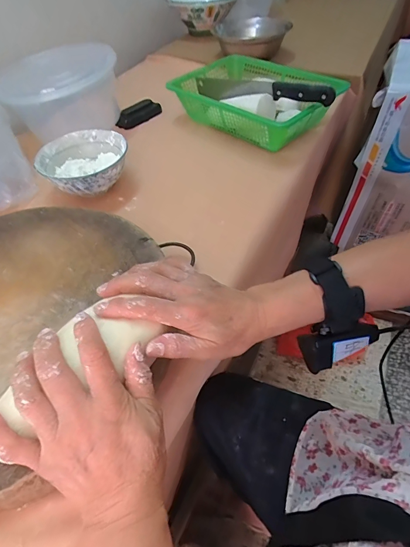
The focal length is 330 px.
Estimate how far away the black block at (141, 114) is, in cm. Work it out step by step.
Endpoints: (115, 125), (159, 103)
Real span ~ 10.6 cm
Apparent span = sqrt((159 - 115)**2 + (125 - 103)**2) = 49 px
Depth = focal length * real span / apparent span = 330 * 10.6 / 49 = 71.4 cm
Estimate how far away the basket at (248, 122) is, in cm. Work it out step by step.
Endpoints: (167, 82), (321, 119)
Real span ~ 32.7 cm
Apparent span = sqrt((321 - 167)**2 + (119 - 82)**2) = 158 px
Depth = focal length * real span / apparent span = 330 * 32.7 / 158 = 68.3 cm
